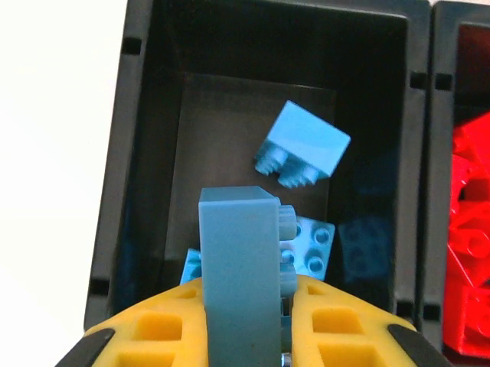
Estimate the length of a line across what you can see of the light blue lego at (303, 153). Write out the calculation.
True span ≈ 3.1 cm
Endpoints: (269, 133), (333, 170)
Span in the image = √((333 − 269)² + (170 − 133)²) = 74 px
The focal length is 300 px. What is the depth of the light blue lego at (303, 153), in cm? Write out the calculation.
Depth = focal length × true span / span in the image = 300 × 3.1 / 74 = 12.6 cm
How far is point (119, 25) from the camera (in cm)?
19.0
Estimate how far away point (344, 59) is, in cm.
15.5
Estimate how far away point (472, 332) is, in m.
0.150
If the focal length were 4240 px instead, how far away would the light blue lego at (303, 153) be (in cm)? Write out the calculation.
Depth = focal length × true span / span in the image = 4240 × 3.1 / 74 = 177.6 cm
